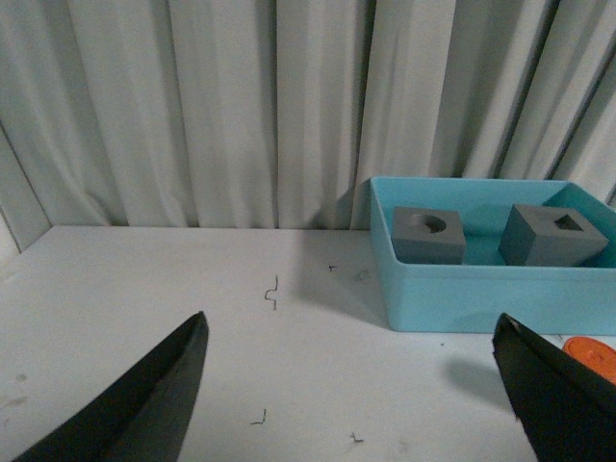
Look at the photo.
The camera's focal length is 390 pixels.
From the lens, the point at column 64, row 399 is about 37.6 centimetres away.
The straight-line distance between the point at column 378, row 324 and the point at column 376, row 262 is 10.2 centimetres.
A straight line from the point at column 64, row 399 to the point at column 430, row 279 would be 39.0 centimetres long.
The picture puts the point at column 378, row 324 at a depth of 47.0 centimetres.
